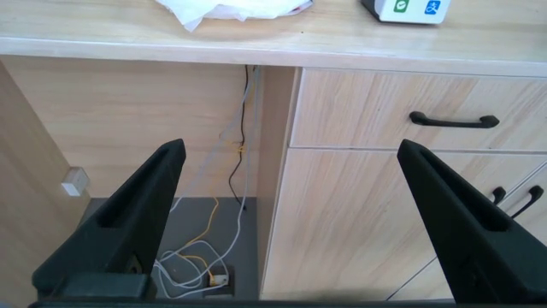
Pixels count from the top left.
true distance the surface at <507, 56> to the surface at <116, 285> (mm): 477
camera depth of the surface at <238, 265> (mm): 1141
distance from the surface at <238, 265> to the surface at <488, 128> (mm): 973
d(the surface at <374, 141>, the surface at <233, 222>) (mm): 925
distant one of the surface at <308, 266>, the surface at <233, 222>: surface at <233, 222>
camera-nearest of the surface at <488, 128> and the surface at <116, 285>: surface at <116, 285>
